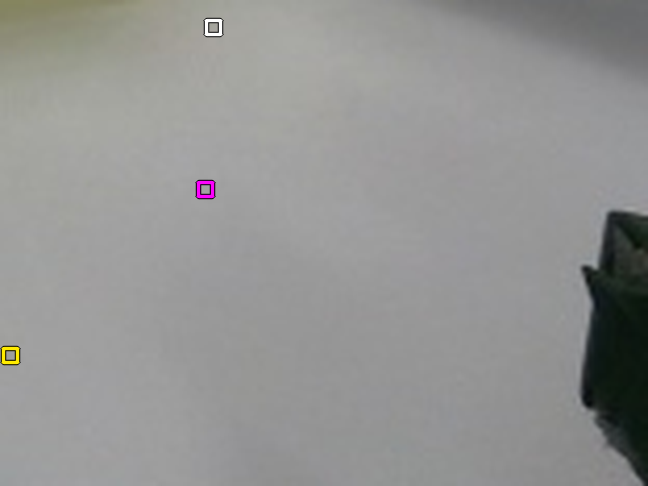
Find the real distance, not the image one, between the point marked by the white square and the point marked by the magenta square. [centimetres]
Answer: ~5.6 cm
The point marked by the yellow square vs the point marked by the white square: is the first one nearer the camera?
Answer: yes
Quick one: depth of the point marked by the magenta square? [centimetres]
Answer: ~22.8 cm
